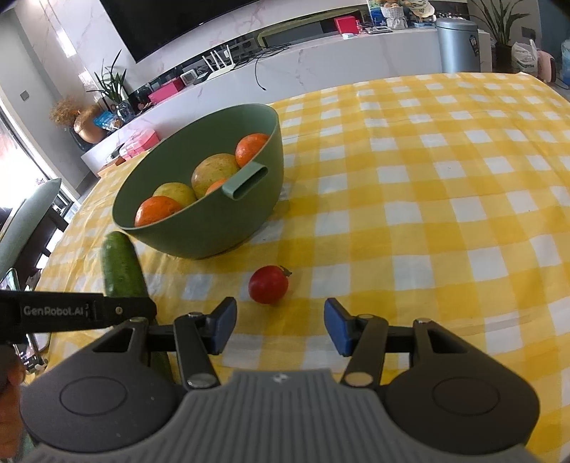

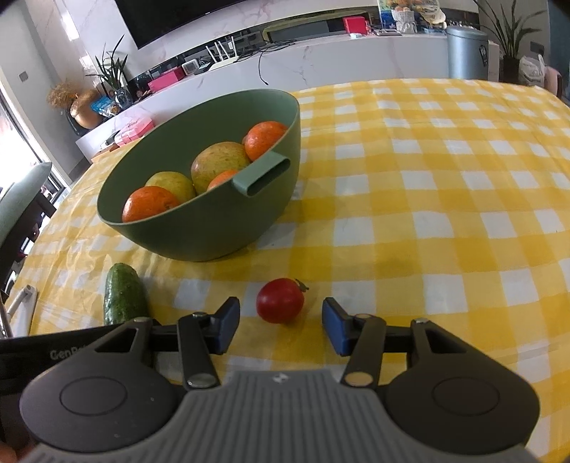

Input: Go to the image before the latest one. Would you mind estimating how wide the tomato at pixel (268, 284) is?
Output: 30 mm
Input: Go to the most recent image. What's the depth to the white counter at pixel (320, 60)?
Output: 1274 mm
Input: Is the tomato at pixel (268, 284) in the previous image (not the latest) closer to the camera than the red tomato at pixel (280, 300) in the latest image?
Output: Nope
